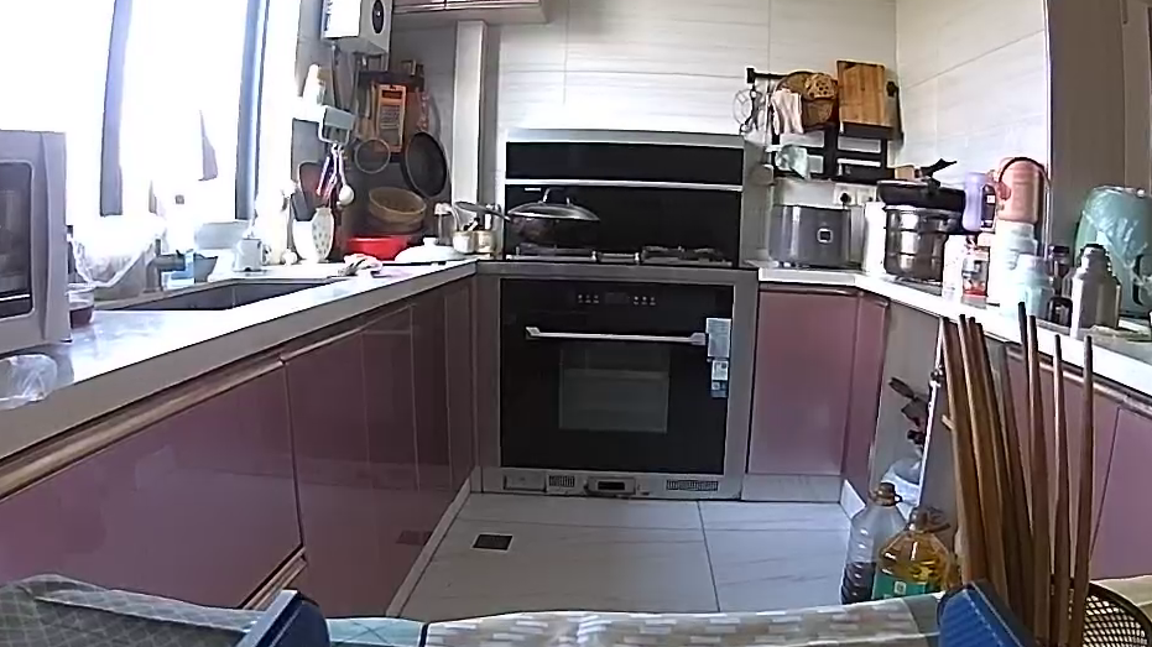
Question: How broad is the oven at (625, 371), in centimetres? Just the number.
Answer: 84.6

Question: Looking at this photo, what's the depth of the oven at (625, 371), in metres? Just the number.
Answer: 2.521

